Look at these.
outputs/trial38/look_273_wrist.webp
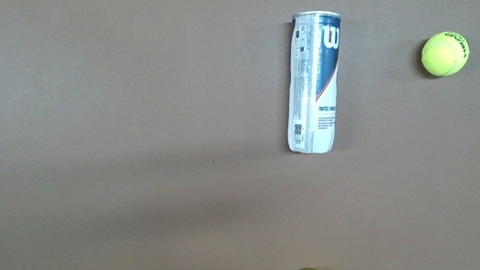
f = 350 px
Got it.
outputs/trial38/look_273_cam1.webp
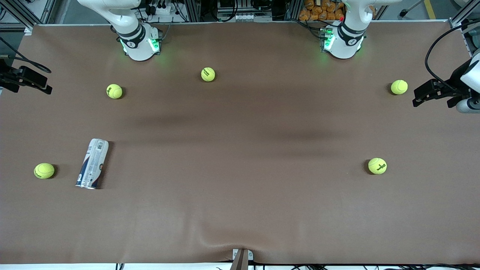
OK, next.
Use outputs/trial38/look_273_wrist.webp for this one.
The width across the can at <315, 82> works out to 69 mm.
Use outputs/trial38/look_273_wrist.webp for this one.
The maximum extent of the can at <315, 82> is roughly 208 mm.
